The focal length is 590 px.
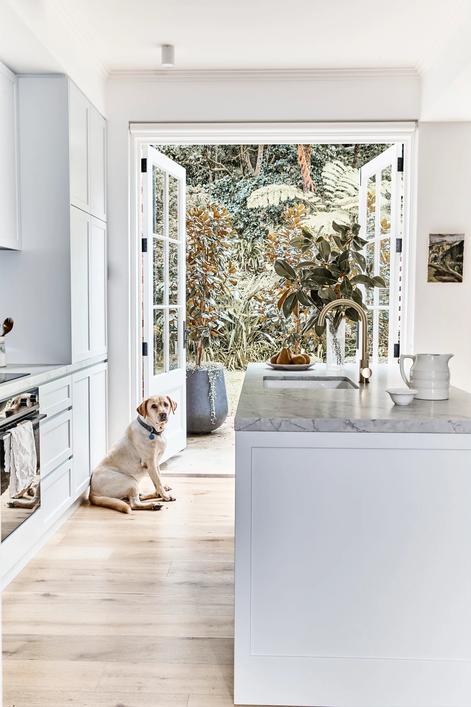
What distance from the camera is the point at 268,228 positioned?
8039 mm

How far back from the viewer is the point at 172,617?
2262 millimetres

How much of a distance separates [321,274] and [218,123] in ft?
5.39

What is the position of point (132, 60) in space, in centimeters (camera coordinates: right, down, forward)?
(-65, -185, 370)

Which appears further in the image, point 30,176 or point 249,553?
point 30,176

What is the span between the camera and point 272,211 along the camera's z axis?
8078 millimetres

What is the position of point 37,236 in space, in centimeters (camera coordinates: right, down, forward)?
(-109, -64, 321)

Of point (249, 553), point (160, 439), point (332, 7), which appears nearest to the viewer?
point (249, 553)

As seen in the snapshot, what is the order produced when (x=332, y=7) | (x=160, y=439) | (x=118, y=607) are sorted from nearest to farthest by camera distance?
1. (x=118, y=607)
2. (x=332, y=7)
3. (x=160, y=439)

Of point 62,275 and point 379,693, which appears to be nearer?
point 379,693

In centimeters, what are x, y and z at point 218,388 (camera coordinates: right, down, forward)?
(-16, 33, 552)

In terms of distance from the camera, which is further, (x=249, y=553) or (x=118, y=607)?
(x=118, y=607)

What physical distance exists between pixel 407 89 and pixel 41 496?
3.31m

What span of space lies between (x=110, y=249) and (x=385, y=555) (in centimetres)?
294

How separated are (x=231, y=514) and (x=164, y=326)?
1537 millimetres

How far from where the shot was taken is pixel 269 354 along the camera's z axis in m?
7.73

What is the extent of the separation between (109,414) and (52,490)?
43.4 inches

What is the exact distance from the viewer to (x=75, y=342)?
10.8 ft

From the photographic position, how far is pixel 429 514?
5.41 ft

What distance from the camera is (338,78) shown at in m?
3.81

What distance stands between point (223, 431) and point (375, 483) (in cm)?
427

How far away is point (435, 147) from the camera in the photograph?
3.82 metres

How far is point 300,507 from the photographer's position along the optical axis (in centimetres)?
167
